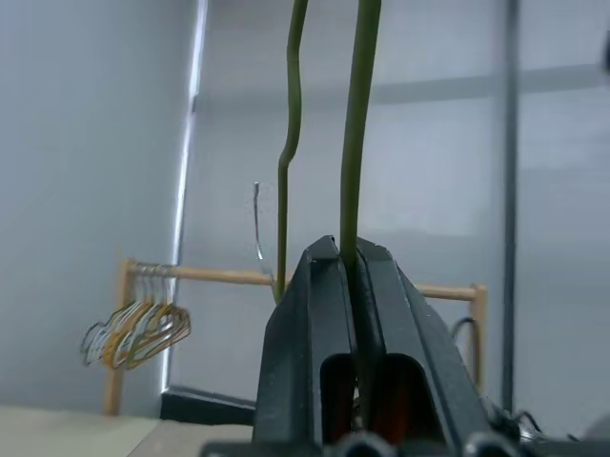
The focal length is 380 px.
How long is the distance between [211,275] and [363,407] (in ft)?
2.46

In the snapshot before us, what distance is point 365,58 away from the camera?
68 mm

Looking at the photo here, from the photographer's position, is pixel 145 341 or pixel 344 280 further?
pixel 145 341

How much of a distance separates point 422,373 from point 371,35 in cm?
5.8

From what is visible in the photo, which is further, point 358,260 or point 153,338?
point 153,338

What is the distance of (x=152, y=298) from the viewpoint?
2.755 ft

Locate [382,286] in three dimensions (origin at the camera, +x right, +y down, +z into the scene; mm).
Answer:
(15, 11, 73)

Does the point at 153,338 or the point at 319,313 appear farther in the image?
the point at 153,338

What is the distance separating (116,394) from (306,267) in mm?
925

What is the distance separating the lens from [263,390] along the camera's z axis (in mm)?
61

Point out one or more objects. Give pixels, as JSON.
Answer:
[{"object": "green wire", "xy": [357, 143]}]

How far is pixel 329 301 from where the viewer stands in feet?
0.23

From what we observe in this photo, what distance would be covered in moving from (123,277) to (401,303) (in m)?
0.88

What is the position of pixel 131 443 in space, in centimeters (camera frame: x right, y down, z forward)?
(-32.1, 39.8, 68.7)

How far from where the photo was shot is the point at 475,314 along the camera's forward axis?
0.67m

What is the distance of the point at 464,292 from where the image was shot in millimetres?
678

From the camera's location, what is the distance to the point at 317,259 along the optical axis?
7.9 centimetres

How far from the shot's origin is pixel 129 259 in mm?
840
